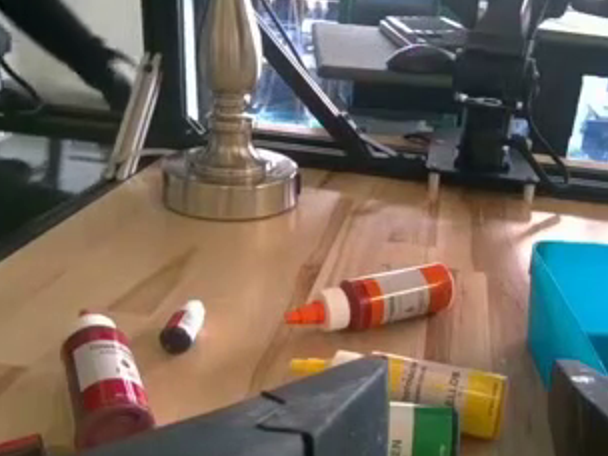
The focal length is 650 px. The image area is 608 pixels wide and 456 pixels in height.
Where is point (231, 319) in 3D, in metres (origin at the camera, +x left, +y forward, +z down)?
(0.047, 0.446, 0.062)

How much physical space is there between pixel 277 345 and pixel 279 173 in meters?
0.252

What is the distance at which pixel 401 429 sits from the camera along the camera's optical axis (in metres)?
0.296

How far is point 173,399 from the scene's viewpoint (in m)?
0.366

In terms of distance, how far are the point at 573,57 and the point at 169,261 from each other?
2.526ft

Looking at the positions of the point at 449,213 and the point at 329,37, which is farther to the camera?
the point at 329,37

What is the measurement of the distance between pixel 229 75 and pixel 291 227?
0.468 feet

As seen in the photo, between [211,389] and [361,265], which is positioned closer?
[211,389]

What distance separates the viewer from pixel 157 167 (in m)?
0.721

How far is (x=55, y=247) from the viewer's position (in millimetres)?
537

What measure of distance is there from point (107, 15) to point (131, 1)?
3.9 cm

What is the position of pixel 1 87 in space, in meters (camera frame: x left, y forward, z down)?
(0.350, 0.842, -0.164)

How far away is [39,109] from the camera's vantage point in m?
0.851

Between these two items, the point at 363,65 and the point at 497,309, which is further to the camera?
the point at 363,65

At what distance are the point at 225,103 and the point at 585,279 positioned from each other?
1.169ft

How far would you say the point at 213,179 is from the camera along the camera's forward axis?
61.3 centimetres

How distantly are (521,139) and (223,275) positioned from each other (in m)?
0.403

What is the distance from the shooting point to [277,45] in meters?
0.718

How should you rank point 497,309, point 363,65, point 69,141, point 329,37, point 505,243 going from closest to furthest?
point 497,309 → point 505,243 → point 69,141 → point 363,65 → point 329,37

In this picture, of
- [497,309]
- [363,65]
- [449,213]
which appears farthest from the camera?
[363,65]

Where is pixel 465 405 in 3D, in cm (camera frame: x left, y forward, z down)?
(-8.3, 31.9, 9.1)

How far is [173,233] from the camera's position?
0.570m

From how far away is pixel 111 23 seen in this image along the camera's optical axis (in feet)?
2.754
